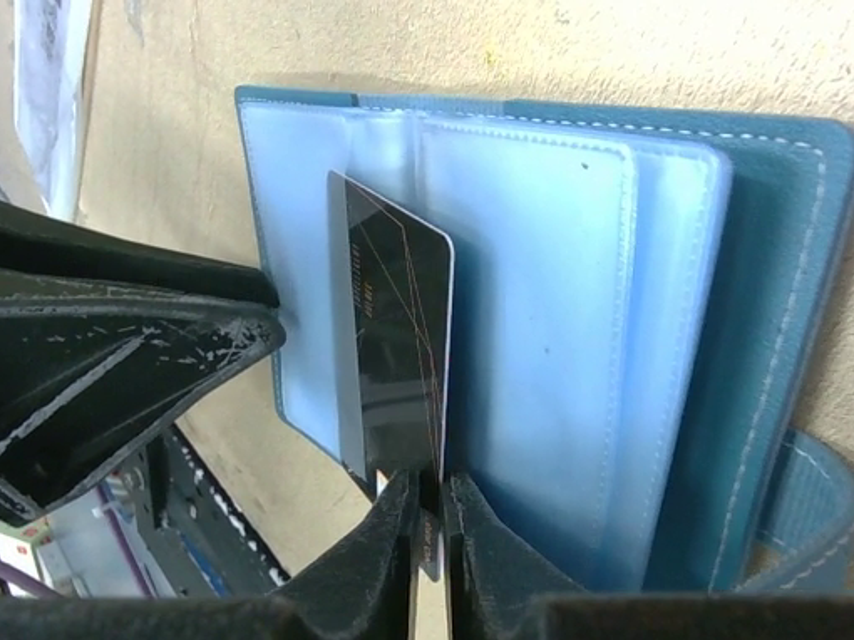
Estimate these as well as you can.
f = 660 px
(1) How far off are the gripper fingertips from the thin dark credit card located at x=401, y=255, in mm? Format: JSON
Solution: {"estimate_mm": 51}
